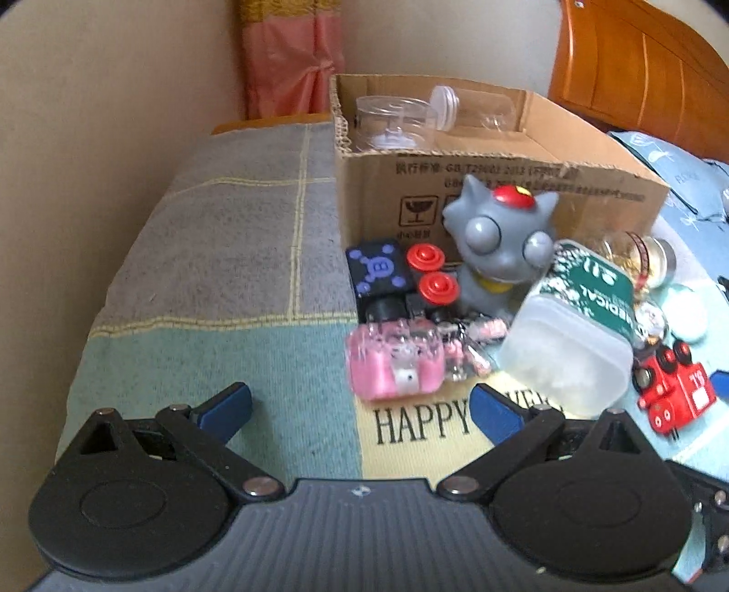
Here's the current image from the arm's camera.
Q: Is the bottle @ (574, 328) nearer to the camera than the gold jar @ (638, 260), or the other way round? Use a full sentence.
A: Comparing the gold jar @ (638, 260) with the bottle @ (574, 328), the nearer to the camera is the bottle.
Q: How far away does the spot at (520, 122) sit from the point where this was shot? No need to be exact. Use a full sentence.
A: From the lens, the spot at (520, 122) is about 36 centimetres away.
Q: Estimate how far from the lens the spot at (358, 360) is. No need to be exact. Use a full sentence.
A: The spot at (358, 360) lies at roughly 13 centimetres from the camera.
Q: the pink toy @ (394, 360) vs the spot at (261, 148), which is further away
Use a full sentence.
A: Ranking the pink toy @ (394, 360) and the spot at (261, 148) by depth, the farther comes out as the spot at (261, 148).
Q: How far away from the viewer does the spot at (380, 383) sit? No need to be exact. Tell me briefly.
A: The spot at (380, 383) is at a depth of 14 centimetres.
Q: Tell me which of the spot at (281, 286) and the spot at (309, 185) sits nearer to the lens. Use a full sentence.
A: Looking at the spot at (281, 286) and the spot at (309, 185), the camera sits closer to the spot at (281, 286).
Q: The spot at (282, 31): more than 120 centimetres from the lens or not?
A: no
